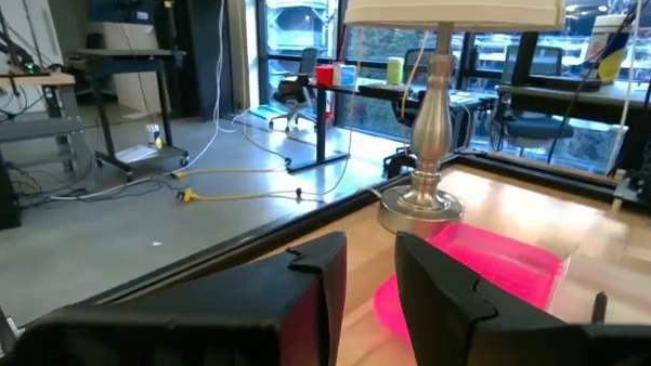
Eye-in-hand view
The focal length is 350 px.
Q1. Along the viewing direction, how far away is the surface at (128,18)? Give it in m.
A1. 2.91 meters

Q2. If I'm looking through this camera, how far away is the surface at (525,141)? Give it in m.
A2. 2.46 meters

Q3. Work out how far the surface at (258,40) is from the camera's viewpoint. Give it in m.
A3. 4.75 meters

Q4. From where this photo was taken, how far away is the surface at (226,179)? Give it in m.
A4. 3.04 meters

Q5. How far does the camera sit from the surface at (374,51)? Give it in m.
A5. 3.71 meters

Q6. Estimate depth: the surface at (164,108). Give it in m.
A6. 3.21 meters

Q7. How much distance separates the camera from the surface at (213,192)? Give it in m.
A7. 2.77 meters

